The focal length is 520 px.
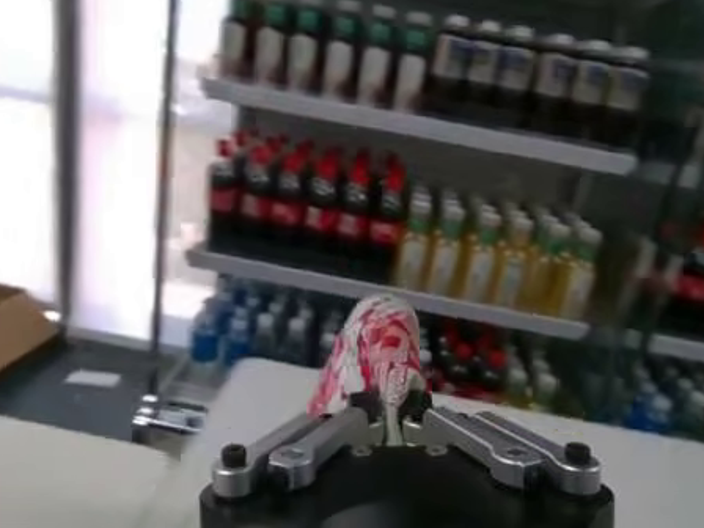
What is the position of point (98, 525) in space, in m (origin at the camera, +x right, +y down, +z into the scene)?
(-0.182, 0.187, 0.367)

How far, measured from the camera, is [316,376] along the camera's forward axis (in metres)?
0.606

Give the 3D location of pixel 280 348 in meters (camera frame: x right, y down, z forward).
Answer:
(-0.167, 0.197, 1.213)

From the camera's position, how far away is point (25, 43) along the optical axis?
66.88 inches

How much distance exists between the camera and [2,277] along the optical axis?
1972 millimetres

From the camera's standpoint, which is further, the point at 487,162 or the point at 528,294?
the point at 487,162

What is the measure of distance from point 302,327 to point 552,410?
610 millimetres

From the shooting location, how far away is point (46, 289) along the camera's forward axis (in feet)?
6.482

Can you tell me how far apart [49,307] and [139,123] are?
82.5 centimetres

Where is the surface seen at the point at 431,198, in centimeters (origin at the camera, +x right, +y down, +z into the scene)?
(18.4, -15.0, 120.2)

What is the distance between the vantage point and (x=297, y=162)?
1.130 metres

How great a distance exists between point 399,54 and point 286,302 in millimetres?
636

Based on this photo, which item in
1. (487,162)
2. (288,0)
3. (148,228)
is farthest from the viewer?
(148,228)

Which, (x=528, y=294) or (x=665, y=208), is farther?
(x=528, y=294)

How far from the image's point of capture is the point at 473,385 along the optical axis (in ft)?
3.867

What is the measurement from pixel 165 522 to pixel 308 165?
87.4 centimetres

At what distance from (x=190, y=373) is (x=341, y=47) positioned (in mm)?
818

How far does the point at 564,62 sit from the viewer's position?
40.48 inches

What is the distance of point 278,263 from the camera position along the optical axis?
1.153 metres

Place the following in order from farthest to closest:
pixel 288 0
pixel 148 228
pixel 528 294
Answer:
1. pixel 148 228
2. pixel 528 294
3. pixel 288 0

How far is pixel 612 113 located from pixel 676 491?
0.787m

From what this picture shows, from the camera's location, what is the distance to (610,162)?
41.00 inches

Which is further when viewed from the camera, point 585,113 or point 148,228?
point 148,228
